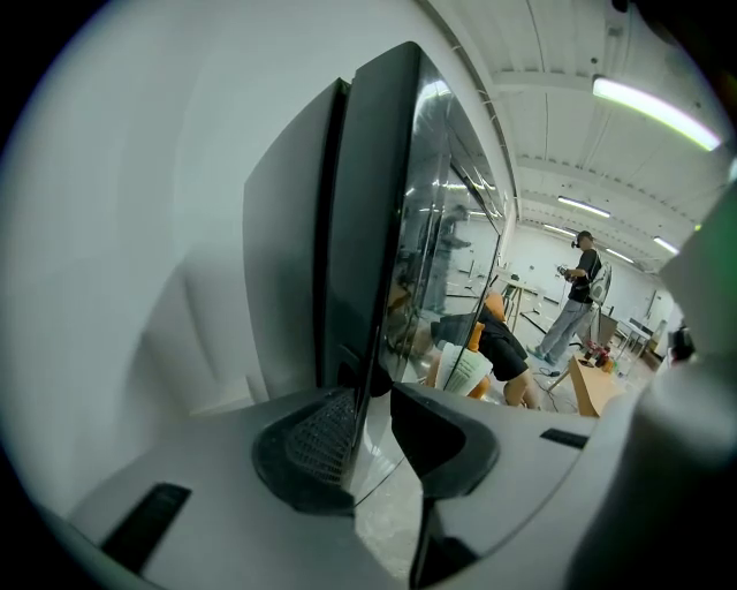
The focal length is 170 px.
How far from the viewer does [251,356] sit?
0.511 meters

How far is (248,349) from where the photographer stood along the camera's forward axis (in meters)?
0.496

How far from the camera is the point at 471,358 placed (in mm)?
580

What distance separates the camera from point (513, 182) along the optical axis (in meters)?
2.841

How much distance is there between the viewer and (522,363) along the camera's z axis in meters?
0.766

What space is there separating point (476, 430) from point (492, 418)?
10 millimetres

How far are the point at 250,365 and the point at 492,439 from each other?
693mm

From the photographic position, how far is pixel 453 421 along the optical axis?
2.16 inches

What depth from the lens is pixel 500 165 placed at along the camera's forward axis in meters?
2.000

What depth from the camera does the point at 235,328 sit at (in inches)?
17.73

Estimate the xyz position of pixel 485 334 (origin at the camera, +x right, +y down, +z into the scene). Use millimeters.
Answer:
(713, 237, 953)

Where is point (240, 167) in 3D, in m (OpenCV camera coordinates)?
(-0.339, -0.336, 0.324)

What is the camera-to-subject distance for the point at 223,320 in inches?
16.51

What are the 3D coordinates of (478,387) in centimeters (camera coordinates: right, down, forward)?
(40.2, 34.0, 54.3)

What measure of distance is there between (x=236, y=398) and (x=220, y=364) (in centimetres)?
13.8
